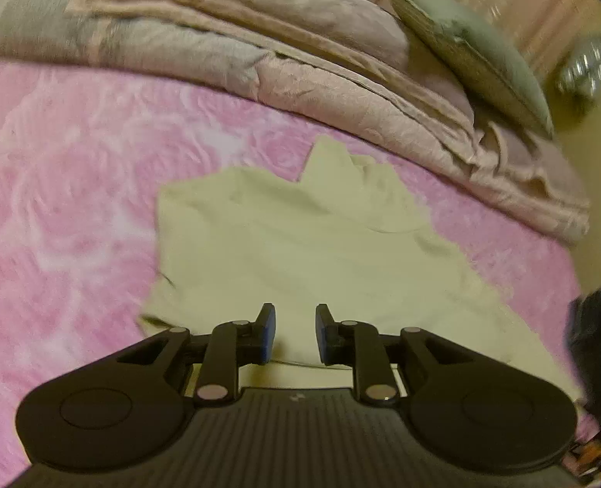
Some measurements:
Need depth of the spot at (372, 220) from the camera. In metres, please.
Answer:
0.344 m
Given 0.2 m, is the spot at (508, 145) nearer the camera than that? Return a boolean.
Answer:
False
